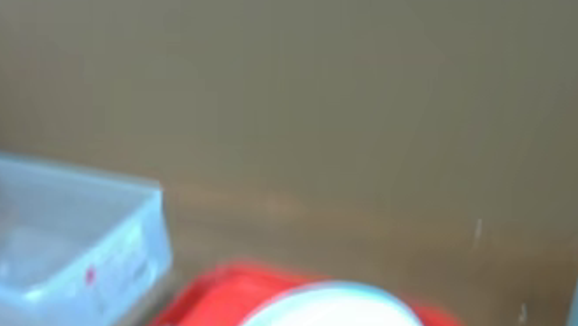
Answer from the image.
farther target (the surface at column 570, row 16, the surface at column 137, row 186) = The surface at column 137, row 186
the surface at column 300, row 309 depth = 22.0 in
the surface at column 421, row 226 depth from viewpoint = 26.2 in
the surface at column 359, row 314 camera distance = 21.4 in
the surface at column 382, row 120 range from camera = 25.1 in
